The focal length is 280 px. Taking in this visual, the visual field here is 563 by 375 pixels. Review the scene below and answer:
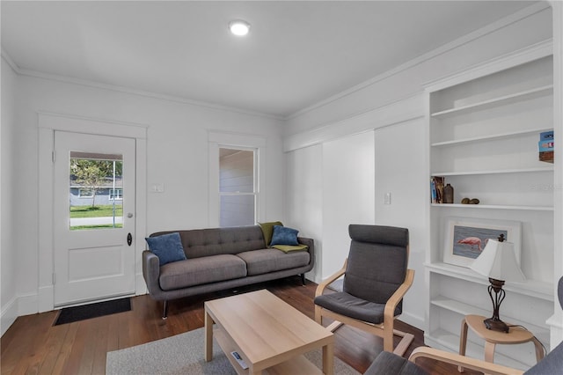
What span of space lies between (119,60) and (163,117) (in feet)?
3.53

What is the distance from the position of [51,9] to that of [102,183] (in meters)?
1.95

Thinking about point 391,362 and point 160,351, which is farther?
point 160,351

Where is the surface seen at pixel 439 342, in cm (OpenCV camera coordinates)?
(133, 130, 233)

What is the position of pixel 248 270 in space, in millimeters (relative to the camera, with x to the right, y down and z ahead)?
(-409, 1030, 3443)

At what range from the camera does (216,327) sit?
8.13ft

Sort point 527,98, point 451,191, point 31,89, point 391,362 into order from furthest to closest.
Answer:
point 31,89, point 451,191, point 527,98, point 391,362

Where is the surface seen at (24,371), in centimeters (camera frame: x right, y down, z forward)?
(-188, 135, 203)

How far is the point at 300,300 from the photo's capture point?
3430 mm

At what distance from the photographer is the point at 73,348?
2338mm

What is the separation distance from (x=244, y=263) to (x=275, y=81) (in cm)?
225

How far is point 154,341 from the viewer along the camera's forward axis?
2.45m

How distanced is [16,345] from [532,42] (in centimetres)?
474

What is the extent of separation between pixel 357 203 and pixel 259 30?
2904 millimetres

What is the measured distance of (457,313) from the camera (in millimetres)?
2414

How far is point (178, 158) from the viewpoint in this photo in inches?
155

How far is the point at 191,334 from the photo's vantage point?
101 inches

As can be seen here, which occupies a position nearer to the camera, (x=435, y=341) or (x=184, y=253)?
(x=435, y=341)

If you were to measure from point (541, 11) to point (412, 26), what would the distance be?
2.70 ft

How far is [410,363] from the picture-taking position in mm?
1484

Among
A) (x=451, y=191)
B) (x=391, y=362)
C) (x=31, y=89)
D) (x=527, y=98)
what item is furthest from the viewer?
(x=31, y=89)

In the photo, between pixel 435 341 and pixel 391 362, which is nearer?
pixel 391 362

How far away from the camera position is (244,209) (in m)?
4.60
